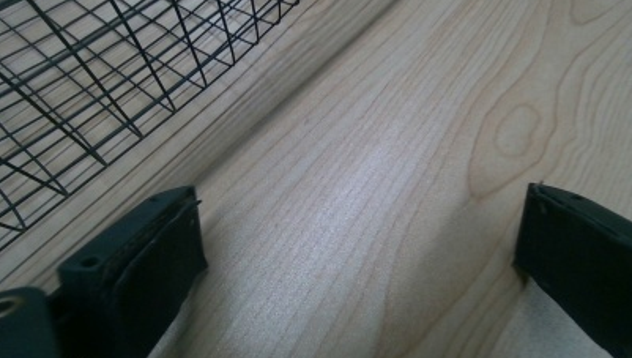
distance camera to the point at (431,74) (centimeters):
12.9
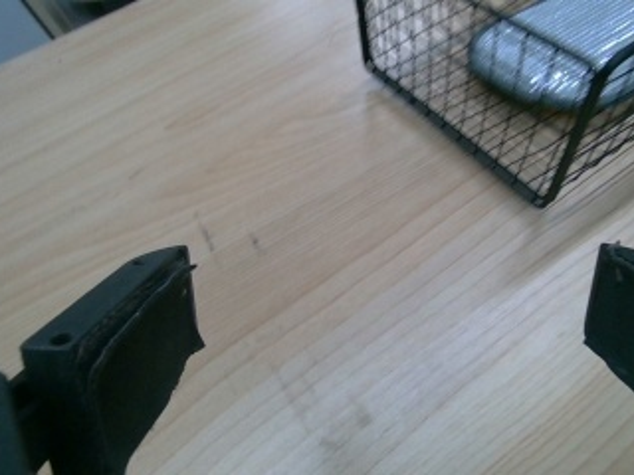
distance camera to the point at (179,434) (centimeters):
18.2
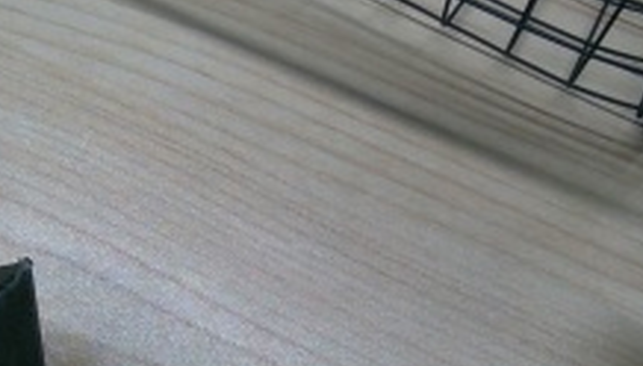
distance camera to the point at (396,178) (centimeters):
11.8
